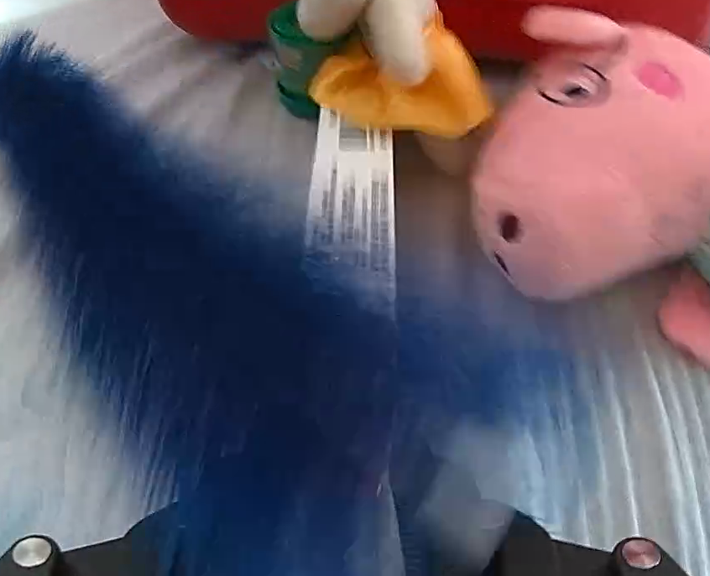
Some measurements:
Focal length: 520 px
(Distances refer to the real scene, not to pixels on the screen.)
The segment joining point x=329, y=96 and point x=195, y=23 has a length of 9.5 centimetres.
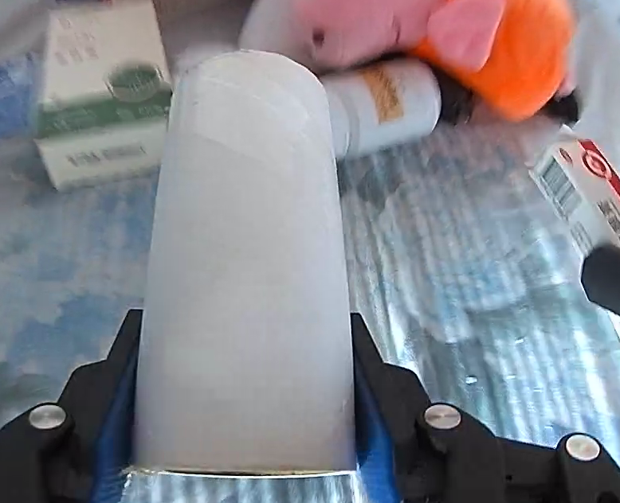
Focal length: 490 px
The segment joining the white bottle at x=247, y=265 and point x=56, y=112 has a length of 19.2 centimetres.
